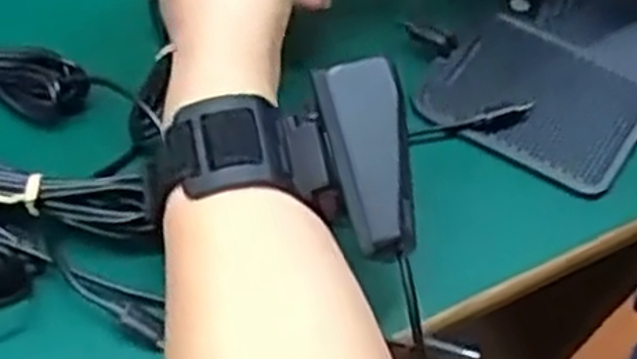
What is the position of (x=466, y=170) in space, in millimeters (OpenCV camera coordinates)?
(69, -4, 444)

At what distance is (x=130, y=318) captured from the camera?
350mm

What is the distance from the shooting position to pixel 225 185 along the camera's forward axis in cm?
32.0

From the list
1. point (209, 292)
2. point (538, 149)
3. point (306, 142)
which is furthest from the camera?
point (538, 149)

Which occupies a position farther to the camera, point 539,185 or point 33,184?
point 539,185

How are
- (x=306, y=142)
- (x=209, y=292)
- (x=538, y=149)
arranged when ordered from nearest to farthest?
(x=209, y=292)
(x=306, y=142)
(x=538, y=149)

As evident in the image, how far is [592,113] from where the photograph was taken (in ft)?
1.428

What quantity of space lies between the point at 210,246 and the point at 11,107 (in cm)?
16.1

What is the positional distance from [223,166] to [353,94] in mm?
58

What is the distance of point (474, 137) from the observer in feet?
1.411

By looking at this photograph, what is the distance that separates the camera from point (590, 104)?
43.8 cm

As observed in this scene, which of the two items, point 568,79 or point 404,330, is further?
point 568,79

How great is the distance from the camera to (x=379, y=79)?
1.144 ft

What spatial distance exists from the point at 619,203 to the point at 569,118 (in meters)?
0.048

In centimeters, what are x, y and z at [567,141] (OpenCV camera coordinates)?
(11.2, -1.7, 42.7)

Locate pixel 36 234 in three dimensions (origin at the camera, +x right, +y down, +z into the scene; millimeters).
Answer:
(-108, 21, 378)

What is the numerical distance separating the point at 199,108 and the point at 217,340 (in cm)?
8.0

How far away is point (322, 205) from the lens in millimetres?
342

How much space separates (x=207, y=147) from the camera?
0.324 m

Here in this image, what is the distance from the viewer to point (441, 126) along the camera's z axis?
43.2cm

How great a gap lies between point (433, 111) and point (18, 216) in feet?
0.608

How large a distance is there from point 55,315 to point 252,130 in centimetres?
10.8

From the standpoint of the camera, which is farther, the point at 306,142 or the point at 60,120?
the point at 60,120
